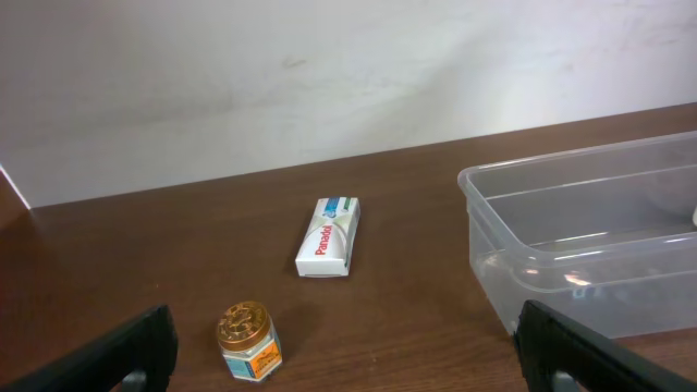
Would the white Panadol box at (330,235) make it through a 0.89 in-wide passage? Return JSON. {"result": false}
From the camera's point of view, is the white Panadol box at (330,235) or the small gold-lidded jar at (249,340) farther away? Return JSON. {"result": "white Panadol box"}
